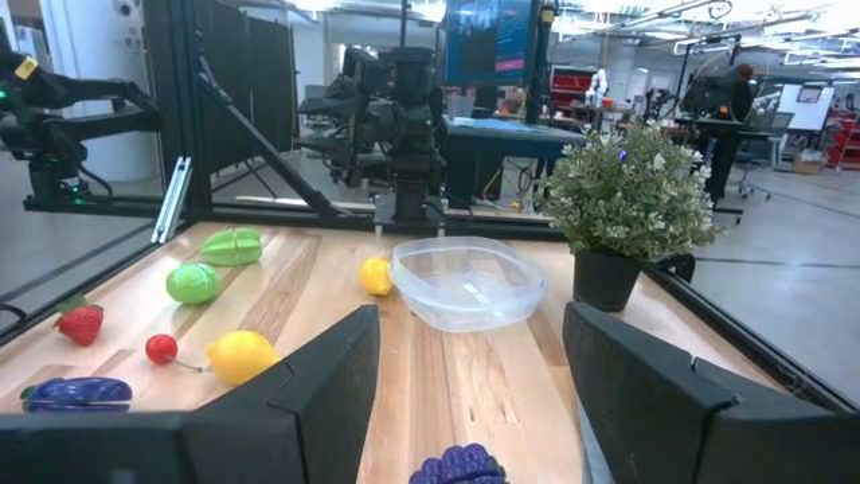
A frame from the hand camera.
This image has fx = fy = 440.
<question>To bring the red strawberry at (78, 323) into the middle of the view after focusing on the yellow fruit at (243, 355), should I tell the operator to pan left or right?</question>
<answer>left</answer>
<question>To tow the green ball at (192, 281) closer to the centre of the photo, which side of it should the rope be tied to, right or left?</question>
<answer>right</answer>
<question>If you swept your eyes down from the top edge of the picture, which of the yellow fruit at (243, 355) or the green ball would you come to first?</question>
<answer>the green ball</answer>
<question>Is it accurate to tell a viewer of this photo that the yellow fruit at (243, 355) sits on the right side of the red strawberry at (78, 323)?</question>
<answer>yes</answer>
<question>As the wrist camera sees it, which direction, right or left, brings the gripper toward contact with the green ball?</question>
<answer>left</answer>
